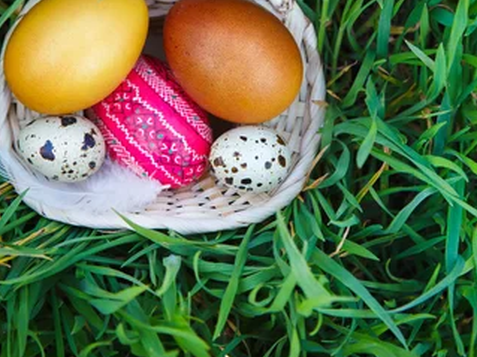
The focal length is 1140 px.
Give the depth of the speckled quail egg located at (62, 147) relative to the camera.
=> 42.2 cm
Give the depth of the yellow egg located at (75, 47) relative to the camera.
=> 41.2 cm
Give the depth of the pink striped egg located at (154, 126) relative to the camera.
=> 43.5 cm
